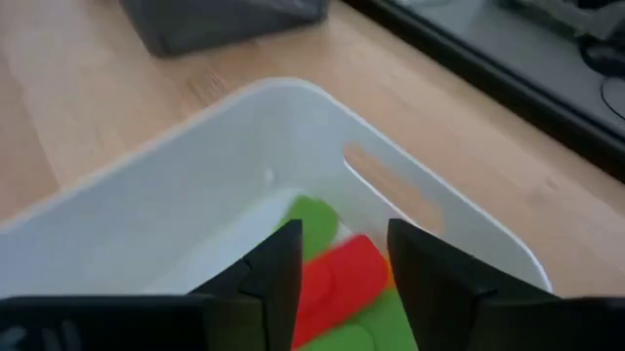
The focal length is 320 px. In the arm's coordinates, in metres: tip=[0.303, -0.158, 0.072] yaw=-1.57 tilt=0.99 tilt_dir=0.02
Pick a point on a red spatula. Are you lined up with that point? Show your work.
Red spatula: at (337, 278)
Going straight down, the gripper lands at: (339, 275)
Offset right in the picture ≈ -0.001 m
Offset up in the picture ≈ -0.001 m
Picture right, in the arm's axes = (cos(yaw), sin(yaw)) = (cos(-1.57), sin(-1.57)) = (0.001, -1.000)
Picture up, in the arm's axes = (-sin(yaw), cos(yaw)) = (1.000, 0.001)
Move = offset right · picture right + offset up · picture up = -0.001 · (0.001, -1.000) + (-0.001) · (1.000, 0.001) = (-0.001, 0.001) m
Goal = tip + move = (0.303, -0.158) + (-0.001, 0.001) = (0.302, -0.157) m
Length of the move = √((-0.001)² + 0.001²) = 0.001 m
Lined up (within 0.02 m)? 0.001 < 0.02, so yes
